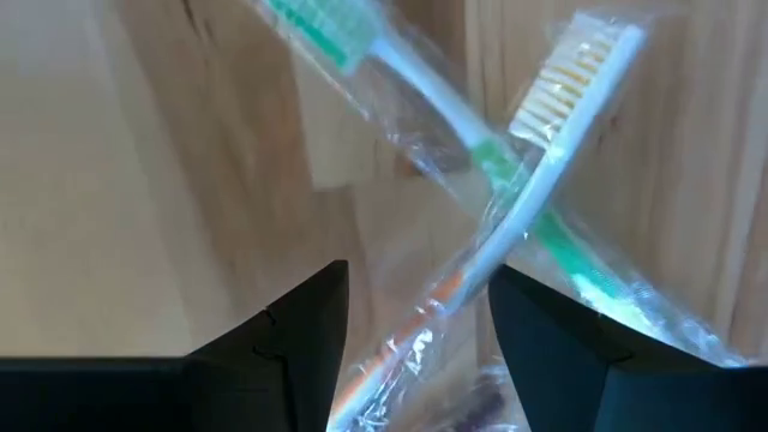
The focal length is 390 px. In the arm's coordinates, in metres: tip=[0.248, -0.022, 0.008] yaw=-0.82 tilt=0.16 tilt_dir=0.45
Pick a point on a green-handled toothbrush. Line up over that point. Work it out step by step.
Green-handled toothbrush: pixel (435, 90)
Where the gripper would land: (418, 277)
Gap right in the image ≈ 0.003 m
Gap up in the image ≈ 0.053 m
Image right, in the arm's axes = (cos(yaw), sin(yaw)) = (cos(-0.82), sin(-0.82)) = (0.682, -0.731)
Image up, in the arm's axes = (-sin(yaw), cos(yaw)) = (0.731, 0.682)
Move = gap right × image right + gap up × image up = 0.003 × (0.682, -0.731) + 0.053 × (0.731, 0.682) = (0.041, 0.034) m
New position = tip + move = (0.248, -0.022) + (0.041, 0.034) = (0.289, 0.012) m
Length of the move = √(0.041² + 0.034²) = 0.053 m
Lined up already (within 0.02 m)? 0.053 ≥ 0.02, so no
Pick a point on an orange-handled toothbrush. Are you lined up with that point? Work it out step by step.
Orange-handled toothbrush: pixel (546, 168)
Where the gripper would land: (418, 277)
Gap right in the image ≈ 0.031 m
Gap up in the image ≈ 0.034 m
Image right, in the arm's axes = (cos(yaw), sin(yaw)) = (cos(-0.82), sin(-0.82)) = (0.682, -0.731)
Image up, in the arm's axes = (-sin(yaw), cos(yaw)) = (0.731, 0.682)
Move = gap right × image right + gap up × image up = 0.031 × (0.682, -0.731) + 0.034 × (0.731, 0.682) = (0.046, 0.001) m
New position = tip + move = (0.248, -0.022) + (0.046, 0.001) = (0.294, -0.021) m
Length of the move = √(0.046² + 0.001²) = 0.046 m
Lined up (within 0.02 m)? 0.046 ≥ 0.02, so no
